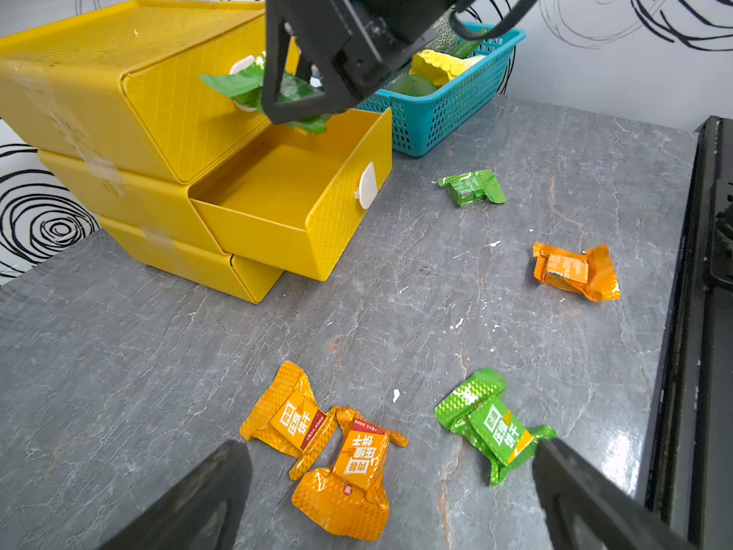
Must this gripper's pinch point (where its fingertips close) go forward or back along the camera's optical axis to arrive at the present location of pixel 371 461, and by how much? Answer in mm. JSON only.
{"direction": "forward", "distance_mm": 141}

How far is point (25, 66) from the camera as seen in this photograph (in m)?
0.24

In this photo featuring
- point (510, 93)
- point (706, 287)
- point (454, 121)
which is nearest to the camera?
point (706, 287)

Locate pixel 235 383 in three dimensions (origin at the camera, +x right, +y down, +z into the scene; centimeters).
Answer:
(-12.7, 10.1, 31.3)

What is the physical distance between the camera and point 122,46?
0.27m

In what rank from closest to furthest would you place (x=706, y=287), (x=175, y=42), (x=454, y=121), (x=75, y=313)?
1. (x=175, y=42)
2. (x=706, y=287)
3. (x=75, y=313)
4. (x=454, y=121)

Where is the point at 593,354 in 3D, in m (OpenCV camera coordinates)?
(0.222, 0.072, 0.280)

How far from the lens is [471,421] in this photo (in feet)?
0.80

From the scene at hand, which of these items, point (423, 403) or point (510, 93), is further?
point (510, 93)

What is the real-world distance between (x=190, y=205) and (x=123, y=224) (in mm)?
158

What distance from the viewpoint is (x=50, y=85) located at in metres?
0.23

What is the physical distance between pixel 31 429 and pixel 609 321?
57.3 cm

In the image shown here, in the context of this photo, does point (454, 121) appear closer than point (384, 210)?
No

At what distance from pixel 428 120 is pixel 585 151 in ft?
0.89

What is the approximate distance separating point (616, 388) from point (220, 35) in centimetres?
43.7

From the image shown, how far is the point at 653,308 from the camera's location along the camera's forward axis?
0.30 meters

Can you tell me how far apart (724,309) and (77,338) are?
2.302 feet

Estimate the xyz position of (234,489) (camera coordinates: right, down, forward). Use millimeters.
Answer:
(-38, 58, 92)

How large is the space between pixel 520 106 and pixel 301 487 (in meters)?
0.70

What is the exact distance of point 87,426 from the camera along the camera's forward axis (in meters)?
0.31

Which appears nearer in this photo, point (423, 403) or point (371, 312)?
point (423, 403)

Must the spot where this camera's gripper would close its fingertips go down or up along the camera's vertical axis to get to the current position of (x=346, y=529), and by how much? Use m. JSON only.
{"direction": "down", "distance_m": 0.115}

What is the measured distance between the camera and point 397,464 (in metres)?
0.25

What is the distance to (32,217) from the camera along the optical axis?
1.540 feet

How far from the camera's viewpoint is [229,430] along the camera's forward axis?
0.29 metres

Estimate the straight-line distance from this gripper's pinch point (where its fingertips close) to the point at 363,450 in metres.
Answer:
0.17

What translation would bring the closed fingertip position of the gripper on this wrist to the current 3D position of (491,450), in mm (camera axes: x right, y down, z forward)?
(90, 77, 135)
